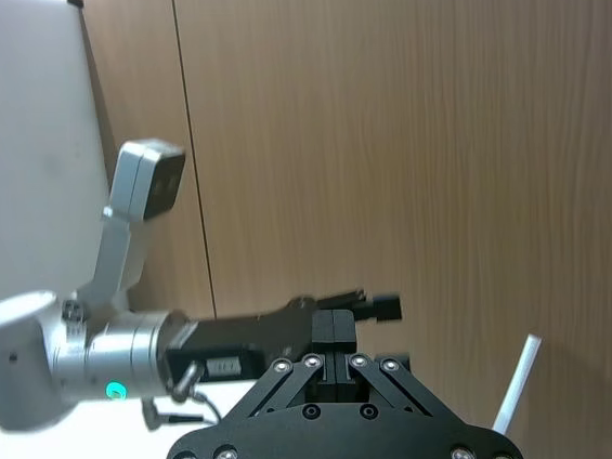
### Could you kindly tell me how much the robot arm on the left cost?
I'm sorry, but I can't tell the robot arm's price from this photo.

### Let me know the depth of the point at 519,382.
Roughly 37.8 centimeters.

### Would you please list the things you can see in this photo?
I can see a white and silver robot arm with a black gripper and a camera-like attachment, another black gripper in the foreground, a thin white stick-like object, a wood-grain panelled surface and a pale grey surface.

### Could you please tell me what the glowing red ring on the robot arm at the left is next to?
The glowing ring on the robot arm is actually teal-green rather than red, and it is on the silver and white part of the arm, near where the black gripper attaches.

### distance the point at 519,382 and the point at 103,161
Roughly 85.2 centimeters.

### How far is the point at 424,100 from where the picture was taken?
Roughly 38.6 centimeters.

### the depth at the point at 69,394?
Roughly 27.9 centimeters.

